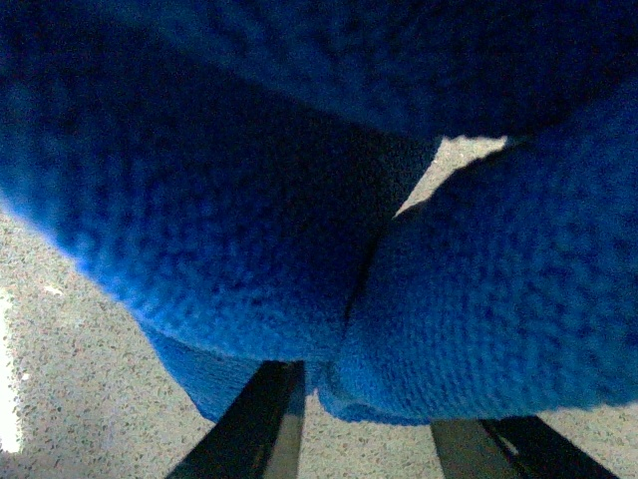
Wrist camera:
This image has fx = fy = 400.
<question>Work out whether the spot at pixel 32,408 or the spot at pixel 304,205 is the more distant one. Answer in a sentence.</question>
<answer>The spot at pixel 32,408 sits farther back.</answer>
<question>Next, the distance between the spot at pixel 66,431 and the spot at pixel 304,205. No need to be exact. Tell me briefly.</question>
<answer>Straight line: 12 inches.</answer>
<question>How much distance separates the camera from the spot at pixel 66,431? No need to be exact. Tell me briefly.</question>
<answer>About 10 inches.</answer>
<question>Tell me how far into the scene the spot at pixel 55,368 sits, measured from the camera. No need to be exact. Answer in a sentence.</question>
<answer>The depth is 11 inches.</answer>
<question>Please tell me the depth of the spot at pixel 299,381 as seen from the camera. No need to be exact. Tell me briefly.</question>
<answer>Roughly 3 inches.</answer>
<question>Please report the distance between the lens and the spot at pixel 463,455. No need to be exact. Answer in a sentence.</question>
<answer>The depth is 3 inches.</answer>
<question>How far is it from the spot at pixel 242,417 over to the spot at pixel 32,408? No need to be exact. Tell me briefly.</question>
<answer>Estimated: 11 inches.</answer>
